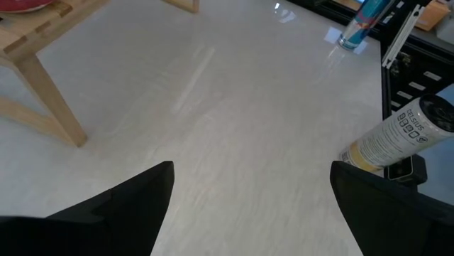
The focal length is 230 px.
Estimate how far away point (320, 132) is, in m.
0.415
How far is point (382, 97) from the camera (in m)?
0.506
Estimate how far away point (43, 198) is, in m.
0.272
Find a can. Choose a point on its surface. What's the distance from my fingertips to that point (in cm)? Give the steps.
Where the fingertips would meet: pixel (250, 170), depth ≈ 11.0 cm
Can: pixel (418, 126), depth ≈ 26.6 cm
Ahead = object depth - fingertip depth = 26.6 - 11.0 = 15.6 cm
Right of the fingertips ≈ 21.2 cm
Down from the fingertips ≈ -2.3 cm
Straight-line distance = sqrt(ahead^2 + right^2 + down^2) = sqrt(15.6^2 + 21.2^2 + (-2.3)^2) = 26.4 cm
